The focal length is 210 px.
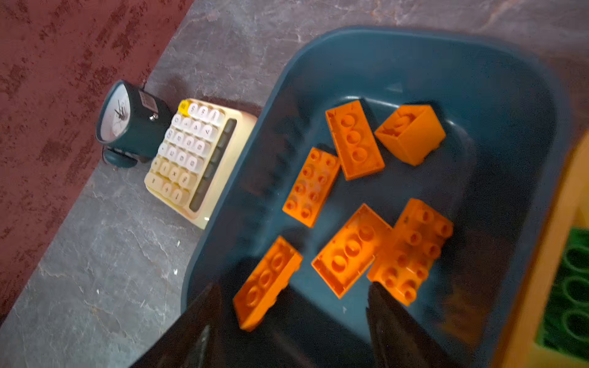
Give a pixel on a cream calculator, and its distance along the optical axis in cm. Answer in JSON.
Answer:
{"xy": [194, 159], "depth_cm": 23.1}

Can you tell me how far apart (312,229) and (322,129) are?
0.09 metres

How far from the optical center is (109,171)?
328 mm

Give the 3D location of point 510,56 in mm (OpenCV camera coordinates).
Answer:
(117, -61, 109)

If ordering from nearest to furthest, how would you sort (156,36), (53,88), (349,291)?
(349,291), (53,88), (156,36)

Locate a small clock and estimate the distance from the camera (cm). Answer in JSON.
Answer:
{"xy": [126, 124], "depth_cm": 24.0}

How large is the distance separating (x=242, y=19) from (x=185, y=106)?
149 mm

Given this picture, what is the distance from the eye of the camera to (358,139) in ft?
0.59

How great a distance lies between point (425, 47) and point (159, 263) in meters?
0.32

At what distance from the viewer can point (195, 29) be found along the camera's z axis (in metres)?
0.34

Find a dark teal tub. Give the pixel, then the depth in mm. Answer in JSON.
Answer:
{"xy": [516, 95], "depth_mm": 114}

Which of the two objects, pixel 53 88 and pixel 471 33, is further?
pixel 53 88

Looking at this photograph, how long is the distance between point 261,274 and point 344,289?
0.221ft

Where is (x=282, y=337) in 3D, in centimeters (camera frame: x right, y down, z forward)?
(-0.6, 12.4, 17.5)

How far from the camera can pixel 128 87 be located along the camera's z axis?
257 mm

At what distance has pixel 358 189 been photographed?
183 millimetres

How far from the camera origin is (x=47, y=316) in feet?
0.98

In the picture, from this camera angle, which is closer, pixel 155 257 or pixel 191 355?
pixel 191 355

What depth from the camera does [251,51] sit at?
0.910ft

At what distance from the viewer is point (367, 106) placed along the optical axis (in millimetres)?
194
